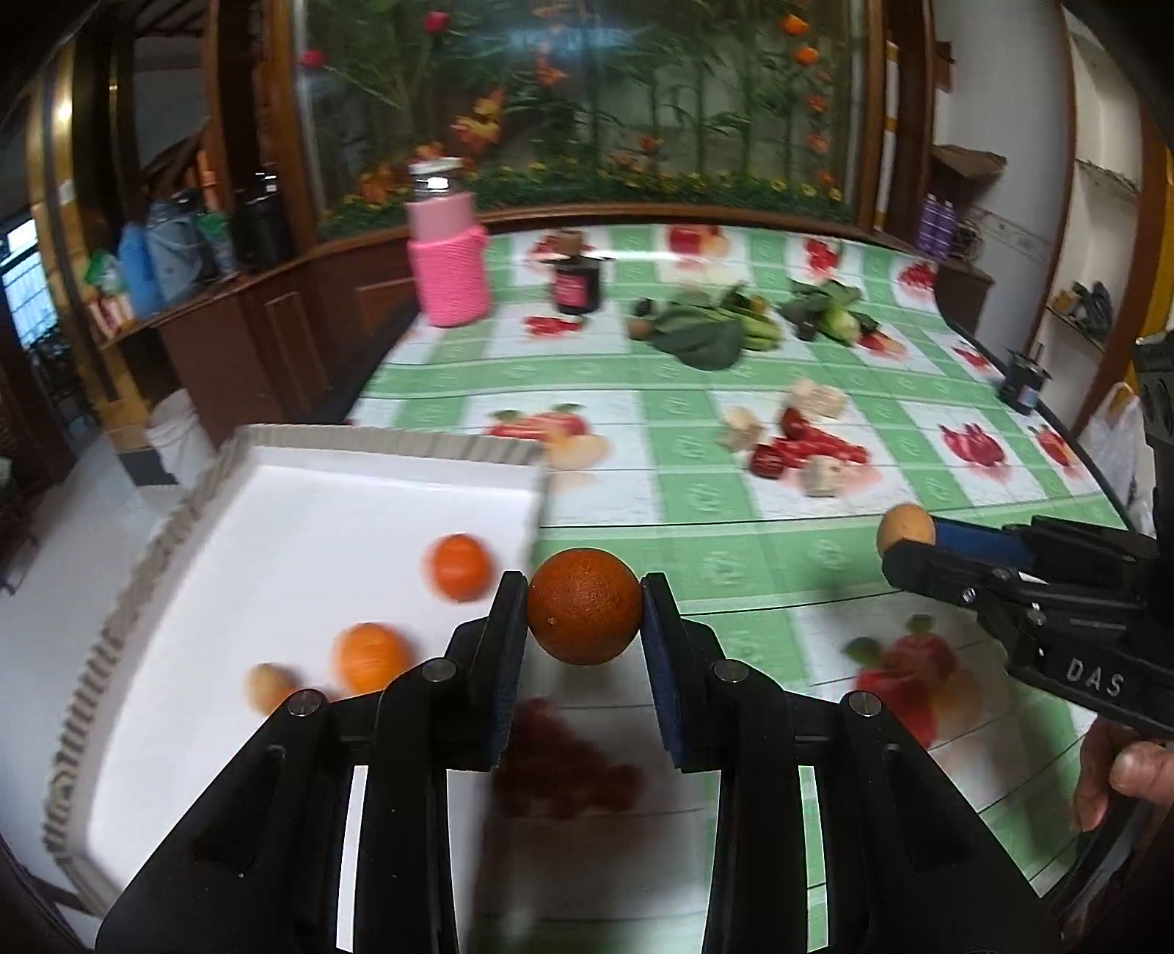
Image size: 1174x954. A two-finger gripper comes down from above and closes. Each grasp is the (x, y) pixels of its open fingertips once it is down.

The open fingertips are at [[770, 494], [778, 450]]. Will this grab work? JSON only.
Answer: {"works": true}

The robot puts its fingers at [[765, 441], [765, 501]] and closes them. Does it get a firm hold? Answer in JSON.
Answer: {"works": false, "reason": "blocked"}

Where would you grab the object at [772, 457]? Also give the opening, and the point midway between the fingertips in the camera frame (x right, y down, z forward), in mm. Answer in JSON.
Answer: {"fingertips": [[735, 485], [790, 453]], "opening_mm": 58, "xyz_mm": [120, -8, 279]}

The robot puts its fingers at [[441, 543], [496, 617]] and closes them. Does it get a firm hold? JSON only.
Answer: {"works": true}

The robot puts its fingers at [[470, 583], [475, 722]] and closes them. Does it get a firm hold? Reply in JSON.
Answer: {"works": false, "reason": "finger_hits_object"}

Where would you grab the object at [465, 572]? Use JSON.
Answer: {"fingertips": [[411, 592], [514, 567]]}

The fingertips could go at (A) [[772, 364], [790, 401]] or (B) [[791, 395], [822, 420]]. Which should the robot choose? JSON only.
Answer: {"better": "B", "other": "finger_hits_object"}

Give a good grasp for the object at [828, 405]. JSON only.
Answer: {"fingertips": [[782, 394], [824, 423]]}

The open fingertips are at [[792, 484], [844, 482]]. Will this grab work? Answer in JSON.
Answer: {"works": true}

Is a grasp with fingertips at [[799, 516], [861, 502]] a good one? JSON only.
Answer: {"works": false, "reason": "misses"}

